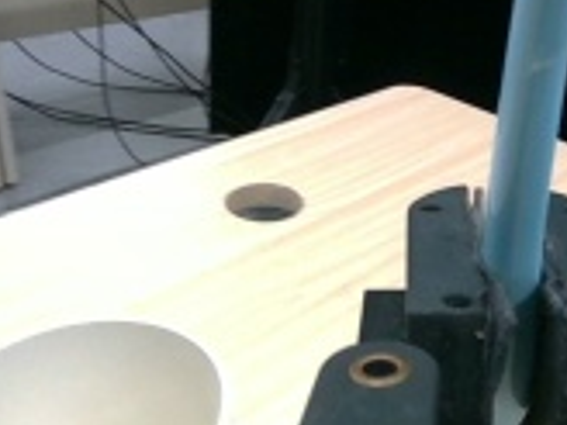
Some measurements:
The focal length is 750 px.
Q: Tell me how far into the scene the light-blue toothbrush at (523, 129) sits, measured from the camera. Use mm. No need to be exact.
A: Approx. 76 mm.
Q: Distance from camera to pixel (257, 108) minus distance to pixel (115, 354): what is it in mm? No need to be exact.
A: Approx. 1516 mm.
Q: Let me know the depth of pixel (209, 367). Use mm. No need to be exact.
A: Approx. 225 mm.
